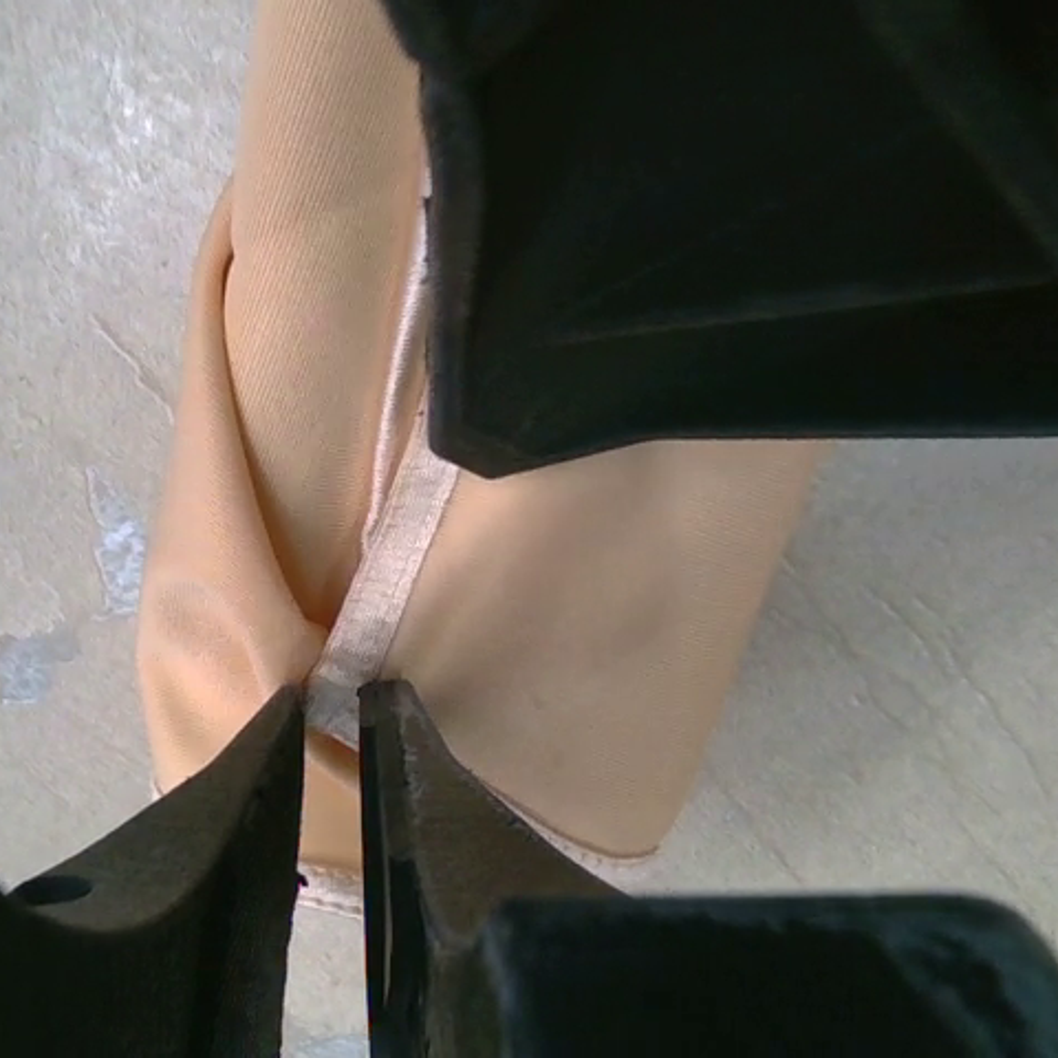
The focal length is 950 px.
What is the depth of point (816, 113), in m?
0.067
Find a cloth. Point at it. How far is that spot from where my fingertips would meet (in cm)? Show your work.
Where the fingertips would meet: at (345, 698), depth ≈ 14.8 cm
Cloth: at (547, 589), depth ≈ 14.1 cm
Ahead = object depth - fingertip depth = 14.1 - 14.8 = -0.7 cm
Right of the fingertips ≈ 3.0 cm
Down from the fingertips ≈ -1.7 cm
Total distance = √(ahead² + right² + down²) = √((-0.7)² + 3.0² + (-1.7)²) = 3.5 cm
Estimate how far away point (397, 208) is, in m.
0.124
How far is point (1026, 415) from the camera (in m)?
0.079
